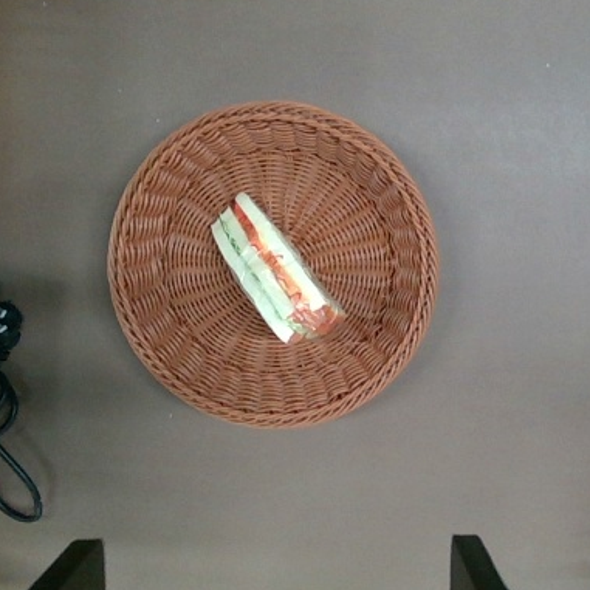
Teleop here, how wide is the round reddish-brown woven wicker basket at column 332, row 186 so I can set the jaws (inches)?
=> approx. 11.5 inches
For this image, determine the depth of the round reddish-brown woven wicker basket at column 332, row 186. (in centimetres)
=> approx. 56.7 centimetres
